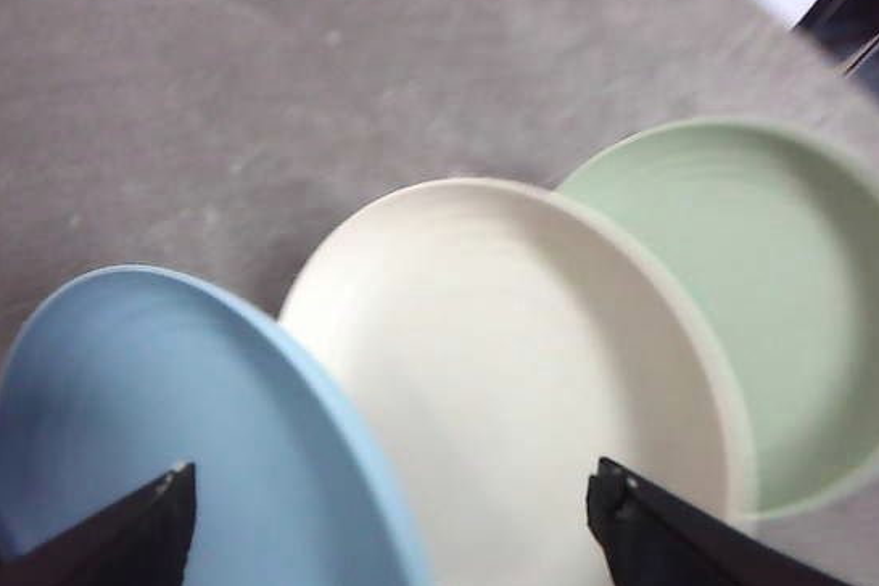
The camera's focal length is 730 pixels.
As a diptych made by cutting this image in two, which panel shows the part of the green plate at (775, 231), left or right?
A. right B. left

A

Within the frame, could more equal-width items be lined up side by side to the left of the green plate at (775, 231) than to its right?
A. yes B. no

A

